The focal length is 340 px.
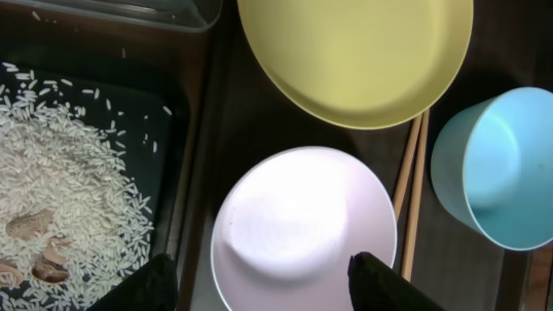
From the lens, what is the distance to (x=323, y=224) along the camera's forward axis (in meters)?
0.25

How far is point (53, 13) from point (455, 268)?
1.177 feet

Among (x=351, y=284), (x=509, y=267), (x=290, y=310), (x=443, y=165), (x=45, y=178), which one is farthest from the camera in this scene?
(x=509, y=267)

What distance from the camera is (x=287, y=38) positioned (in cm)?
23.8

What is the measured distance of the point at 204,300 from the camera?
0.23 metres

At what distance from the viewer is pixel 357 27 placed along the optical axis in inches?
9.99

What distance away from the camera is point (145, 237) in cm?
21.8

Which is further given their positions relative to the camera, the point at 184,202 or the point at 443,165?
the point at 443,165

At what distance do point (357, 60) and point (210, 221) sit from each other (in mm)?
161

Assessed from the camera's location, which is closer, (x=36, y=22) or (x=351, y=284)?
(x=351, y=284)

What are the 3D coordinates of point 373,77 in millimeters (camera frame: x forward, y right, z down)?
(259, 74, -60)

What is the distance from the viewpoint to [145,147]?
21.4 centimetres

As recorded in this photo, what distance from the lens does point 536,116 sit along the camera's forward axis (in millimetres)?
273

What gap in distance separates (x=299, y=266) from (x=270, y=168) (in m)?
0.08

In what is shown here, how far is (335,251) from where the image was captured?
0.834 feet

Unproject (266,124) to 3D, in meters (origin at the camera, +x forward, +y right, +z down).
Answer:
(0.239, -0.007, -0.022)

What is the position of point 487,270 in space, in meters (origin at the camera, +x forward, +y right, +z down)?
(0.306, 0.188, 0.103)

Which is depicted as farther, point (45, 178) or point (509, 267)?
point (509, 267)

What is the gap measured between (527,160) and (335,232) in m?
0.18

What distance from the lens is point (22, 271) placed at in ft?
0.64

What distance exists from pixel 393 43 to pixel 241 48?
12.0 centimetres

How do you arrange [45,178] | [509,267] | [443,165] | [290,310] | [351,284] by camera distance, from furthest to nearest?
1. [509,267]
2. [443,165]
3. [290,310]
4. [45,178]
5. [351,284]

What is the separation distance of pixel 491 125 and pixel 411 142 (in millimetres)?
79
